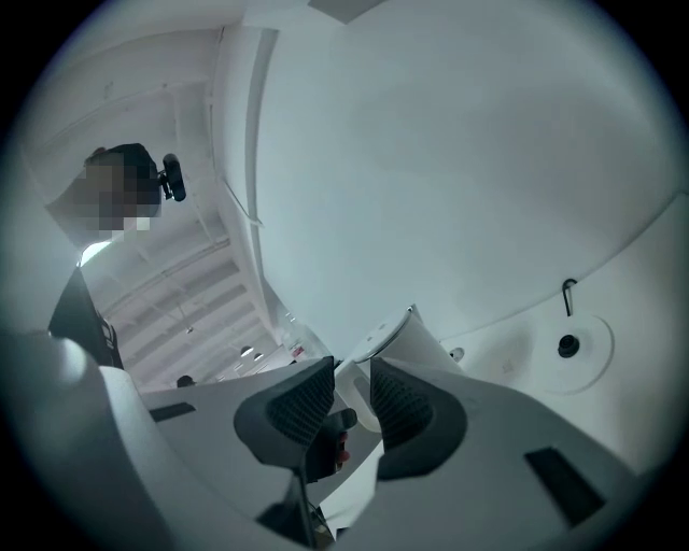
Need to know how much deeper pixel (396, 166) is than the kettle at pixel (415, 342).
around 12.4 centimeters
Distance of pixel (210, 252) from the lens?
around 214.3 centimeters
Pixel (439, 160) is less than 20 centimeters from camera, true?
no
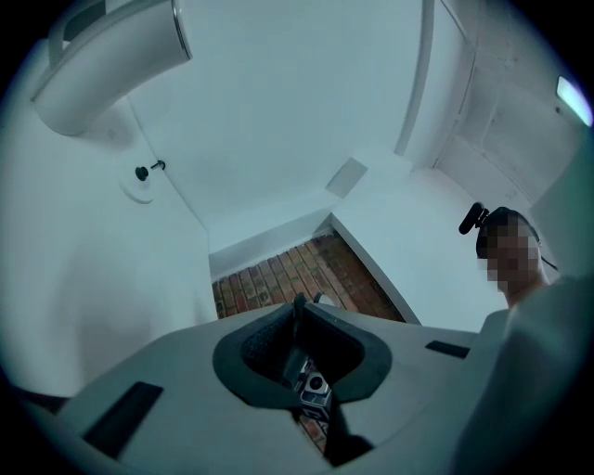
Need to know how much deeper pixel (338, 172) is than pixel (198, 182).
around 27.1 centimeters
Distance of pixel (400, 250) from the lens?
around 55.4 centimeters
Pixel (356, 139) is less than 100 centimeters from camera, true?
yes
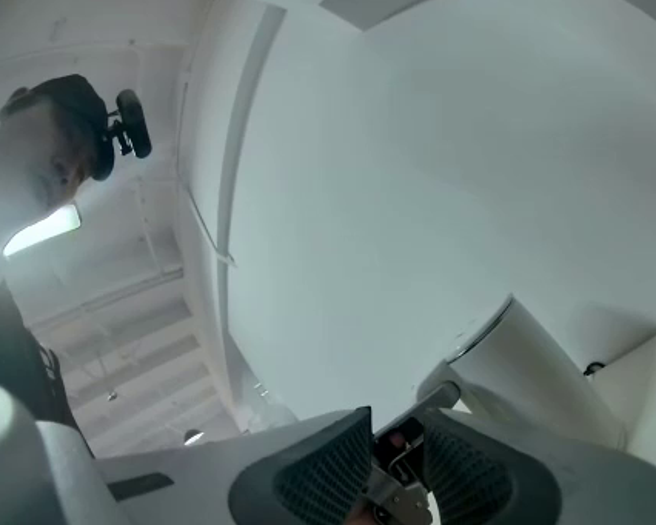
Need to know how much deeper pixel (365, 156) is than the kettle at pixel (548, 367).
around 36.1 centimeters
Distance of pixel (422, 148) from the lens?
around 39.8 centimeters
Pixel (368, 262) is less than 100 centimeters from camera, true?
yes
